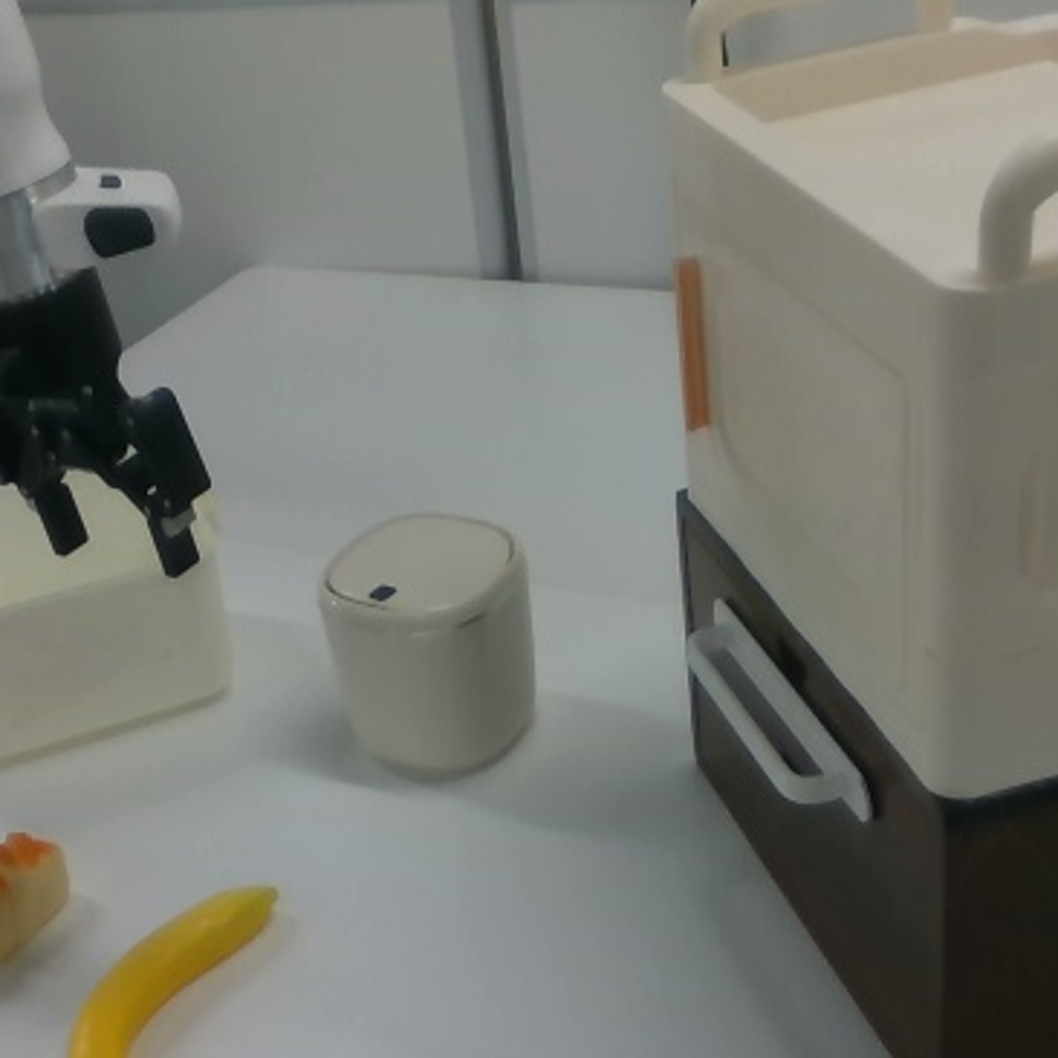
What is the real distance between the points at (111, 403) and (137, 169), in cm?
12.0
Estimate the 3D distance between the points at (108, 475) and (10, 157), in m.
0.167
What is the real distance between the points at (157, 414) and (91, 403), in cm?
3.7
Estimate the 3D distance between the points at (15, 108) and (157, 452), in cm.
17.6
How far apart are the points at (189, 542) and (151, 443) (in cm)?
6.9
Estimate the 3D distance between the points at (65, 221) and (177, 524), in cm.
16.9
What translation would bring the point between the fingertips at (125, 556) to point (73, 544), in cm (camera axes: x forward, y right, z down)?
2.5, -3.4, -0.8
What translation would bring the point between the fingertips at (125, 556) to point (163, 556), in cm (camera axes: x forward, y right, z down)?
-4.2, 2.8, 0.3
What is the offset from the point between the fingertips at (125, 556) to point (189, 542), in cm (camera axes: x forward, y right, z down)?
-4.1, 4.2, -0.5
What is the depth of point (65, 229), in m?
0.847
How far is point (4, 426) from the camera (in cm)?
96.9
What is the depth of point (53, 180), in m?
0.845
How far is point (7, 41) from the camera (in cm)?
81.3
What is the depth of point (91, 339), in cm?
88.6
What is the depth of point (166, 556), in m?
0.934
